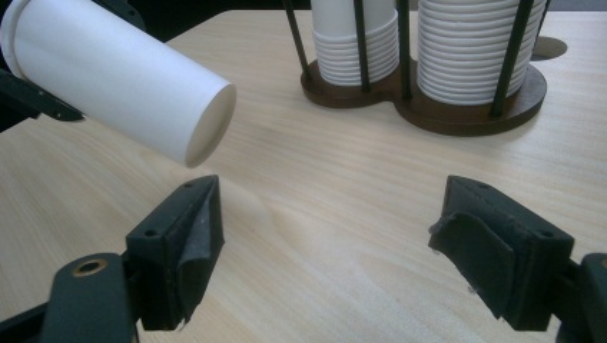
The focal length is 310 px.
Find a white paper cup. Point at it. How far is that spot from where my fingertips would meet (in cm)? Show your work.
Where the fingertips would meet: pixel (327, 189), depth: about 11.2 cm
White paper cup: pixel (75, 49), depth: about 14.1 cm
Forward = object depth - fingertip depth = 14.1 - 11.2 = 2.9 cm
Right of the fingertips: about -11.3 cm
Down from the fingertips: about -6.3 cm
Total distance = sqrt(forward^2 + right^2 + down^2) = sqrt(2.9^2 + (-11.3)^2 + (-6.3)^2) = 13.3 cm
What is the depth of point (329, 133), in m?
0.26
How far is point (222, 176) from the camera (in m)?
0.25
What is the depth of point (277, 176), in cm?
23.3
